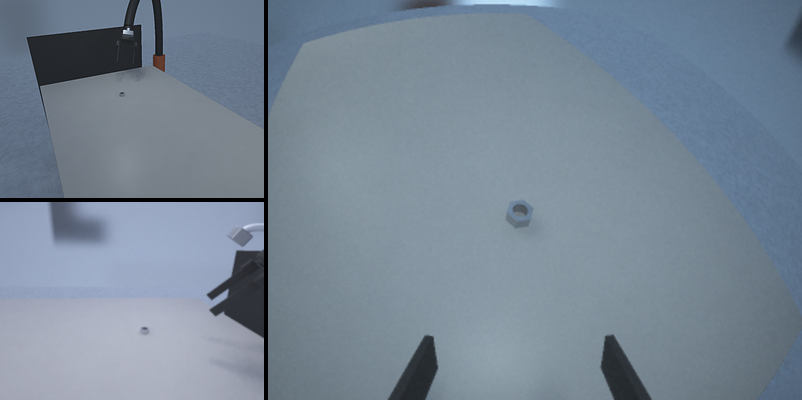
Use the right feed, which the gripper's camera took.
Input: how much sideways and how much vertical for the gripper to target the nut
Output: 0.4 centimetres to the right, 5.1 centimetres up
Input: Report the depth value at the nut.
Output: 30.9 centimetres
